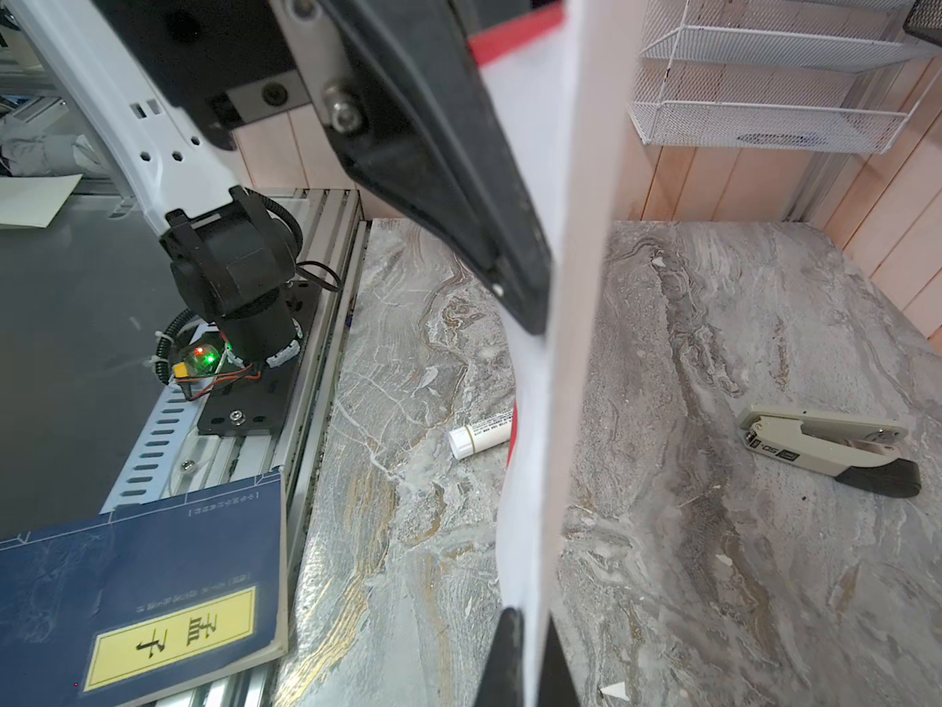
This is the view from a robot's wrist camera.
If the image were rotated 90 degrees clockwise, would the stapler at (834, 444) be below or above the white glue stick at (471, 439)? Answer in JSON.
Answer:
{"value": "below"}
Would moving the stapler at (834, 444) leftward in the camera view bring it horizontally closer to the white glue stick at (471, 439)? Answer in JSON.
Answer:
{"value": "yes"}
